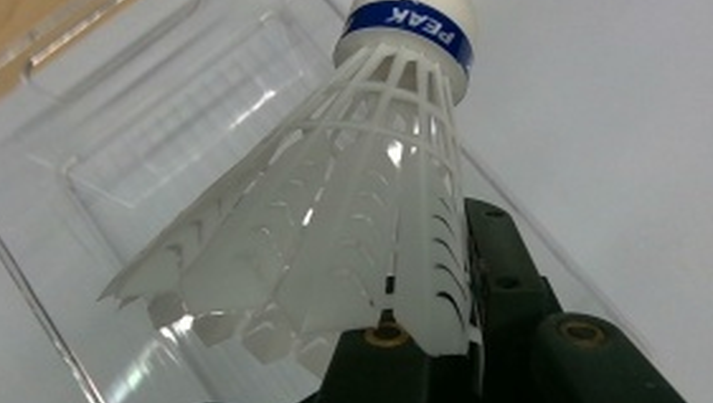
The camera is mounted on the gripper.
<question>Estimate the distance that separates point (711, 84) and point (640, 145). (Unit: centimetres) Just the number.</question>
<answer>4.9</answer>
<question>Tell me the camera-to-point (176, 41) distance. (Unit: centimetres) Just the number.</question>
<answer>31.8</answer>
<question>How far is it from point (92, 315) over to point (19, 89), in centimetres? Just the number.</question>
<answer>13.8</answer>
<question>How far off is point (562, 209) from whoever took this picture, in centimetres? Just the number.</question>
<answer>25.5</answer>
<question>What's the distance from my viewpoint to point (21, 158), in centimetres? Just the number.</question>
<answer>30.9</answer>
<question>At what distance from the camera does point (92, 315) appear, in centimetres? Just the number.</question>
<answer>28.0</answer>
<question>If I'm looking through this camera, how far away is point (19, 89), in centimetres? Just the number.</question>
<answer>32.3</answer>
